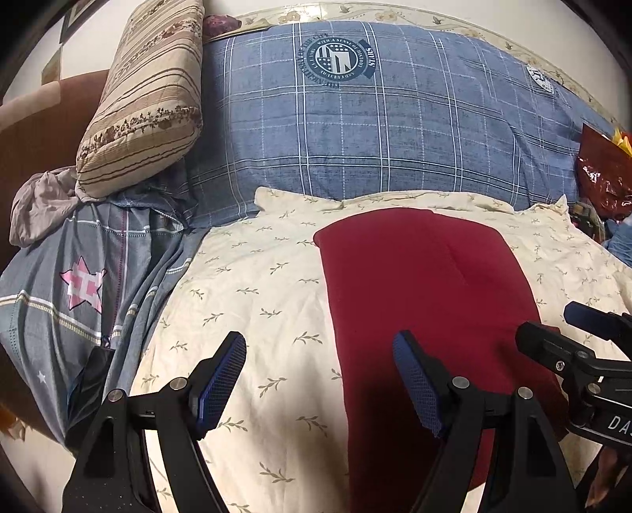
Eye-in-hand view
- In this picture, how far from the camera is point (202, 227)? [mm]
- 496 millimetres
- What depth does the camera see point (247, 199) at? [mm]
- 488 millimetres
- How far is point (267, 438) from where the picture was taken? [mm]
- 156 millimetres
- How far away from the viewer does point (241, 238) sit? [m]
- 0.392 metres
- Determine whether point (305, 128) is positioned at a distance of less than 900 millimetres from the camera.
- yes
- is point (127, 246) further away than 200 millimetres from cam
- yes
